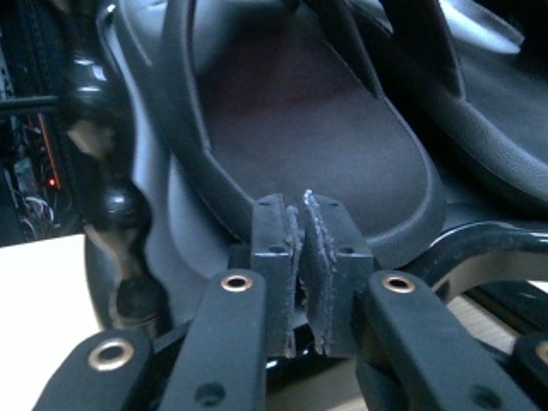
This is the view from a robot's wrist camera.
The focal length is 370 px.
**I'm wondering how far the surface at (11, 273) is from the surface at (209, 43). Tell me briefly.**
My estimate is 12.4 inches.

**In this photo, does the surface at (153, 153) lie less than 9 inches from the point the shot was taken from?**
Yes.

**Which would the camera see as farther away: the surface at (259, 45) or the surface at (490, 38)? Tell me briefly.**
I'd go with the surface at (490, 38).

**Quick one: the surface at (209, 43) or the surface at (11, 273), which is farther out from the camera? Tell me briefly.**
The surface at (11, 273), it's more distant.

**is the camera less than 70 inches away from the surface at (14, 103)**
Yes.

